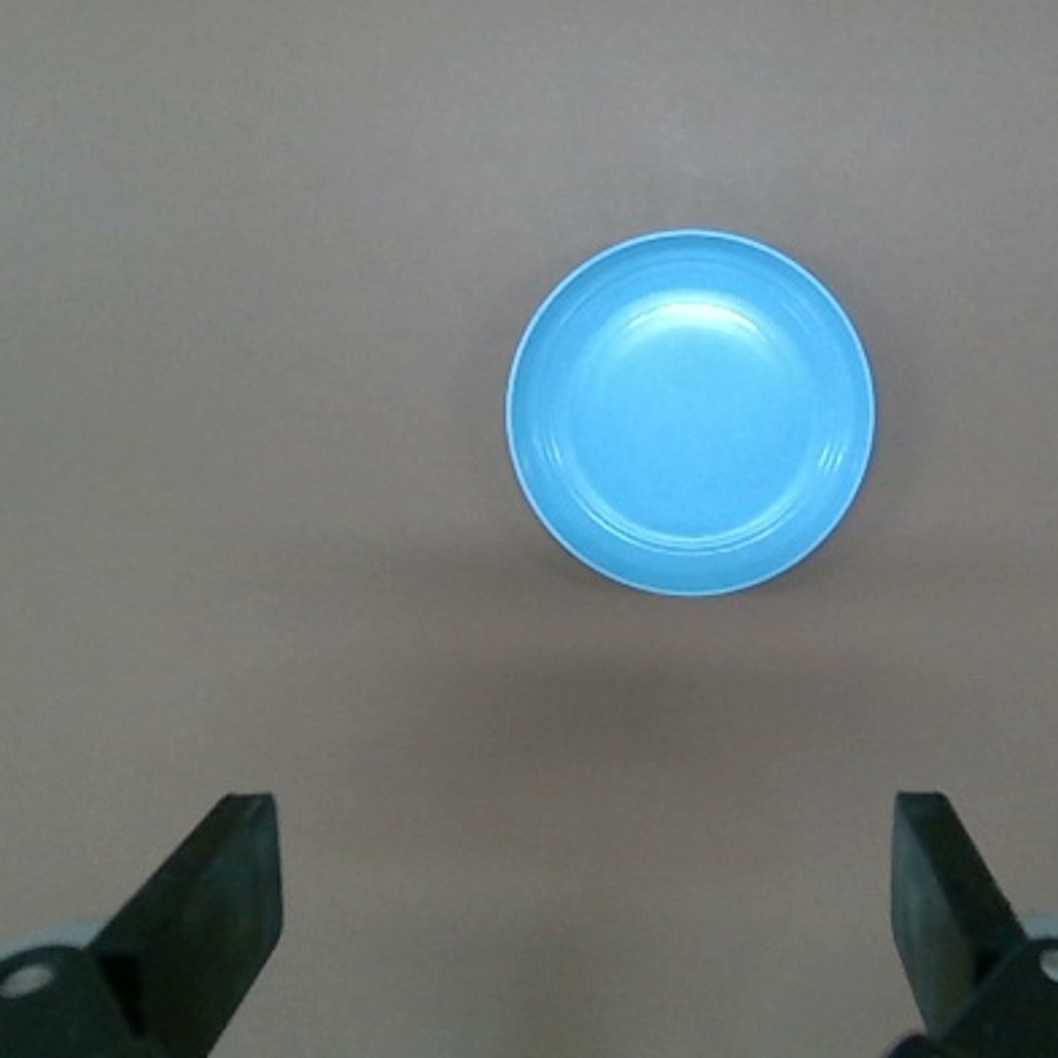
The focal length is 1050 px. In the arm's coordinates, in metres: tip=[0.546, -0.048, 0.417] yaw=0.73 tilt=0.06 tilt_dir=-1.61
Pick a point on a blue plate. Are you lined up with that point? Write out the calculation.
Blue plate: at (693, 415)
Where the gripper would land: (667, 437)
Gap right in the image ≈ 0.014 m
Gap up in the image ≈ 0.011 m
Image right, in the arm's axes = (cos(yaw), sin(yaw)) = (cos(0.73), sin(0.73)) = (0.745, 0.667)
Image up, in the arm's axes = (-sin(yaw), cos(yaw)) = (-0.667, 0.745)
Move = gap right × image right + gap up × image up = 0.014 × (0.745, 0.667) + 0.011 × (-0.667, 0.745) = (0.003, 0.018) m
Target = tip + move = (0.546, -0.048) + (0.003, 0.018) = (0.549, -0.030) m
Length of the move = √(0.003² + 0.018²) = 0.018 m
Lined up (within 0.02 m)? 0.018 < 0.02, so yes
